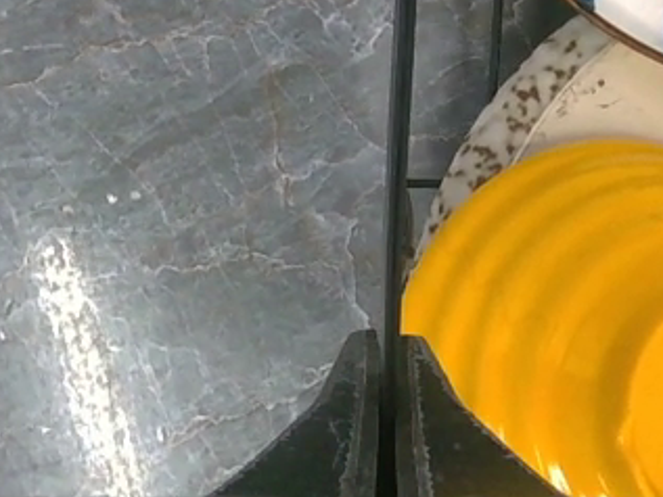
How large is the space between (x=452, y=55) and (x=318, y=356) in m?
0.103

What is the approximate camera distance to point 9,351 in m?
0.264

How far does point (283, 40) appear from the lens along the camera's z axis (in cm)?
24.8

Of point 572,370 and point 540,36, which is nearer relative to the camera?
point 572,370

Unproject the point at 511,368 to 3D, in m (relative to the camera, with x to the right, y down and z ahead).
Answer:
(0.039, 0.026, 0.175)

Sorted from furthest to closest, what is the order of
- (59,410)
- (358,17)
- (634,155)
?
(59,410) > (358,17) > (634,155)

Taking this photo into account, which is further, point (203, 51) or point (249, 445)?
point (249, 445)

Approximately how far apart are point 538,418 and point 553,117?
0.082m

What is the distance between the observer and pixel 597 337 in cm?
16.8

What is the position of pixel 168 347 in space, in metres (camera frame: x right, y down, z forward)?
(-0.051, 0.031, 0.263)

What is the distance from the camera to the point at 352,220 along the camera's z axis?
0.841 ft

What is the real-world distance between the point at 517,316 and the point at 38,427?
0.167m

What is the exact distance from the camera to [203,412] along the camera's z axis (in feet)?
0.876

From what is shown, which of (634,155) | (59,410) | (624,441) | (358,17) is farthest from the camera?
(59,410)

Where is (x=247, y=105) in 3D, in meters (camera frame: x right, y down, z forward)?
(-0.025, -0.044, 0.251)

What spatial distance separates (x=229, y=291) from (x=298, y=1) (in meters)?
0.092

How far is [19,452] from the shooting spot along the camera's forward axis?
26.9 centimetres

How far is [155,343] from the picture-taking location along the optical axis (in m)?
0.263

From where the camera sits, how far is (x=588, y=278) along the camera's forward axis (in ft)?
0.567

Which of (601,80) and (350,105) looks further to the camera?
(350,105)

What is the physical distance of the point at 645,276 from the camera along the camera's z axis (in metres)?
0.169

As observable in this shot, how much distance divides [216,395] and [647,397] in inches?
5.75
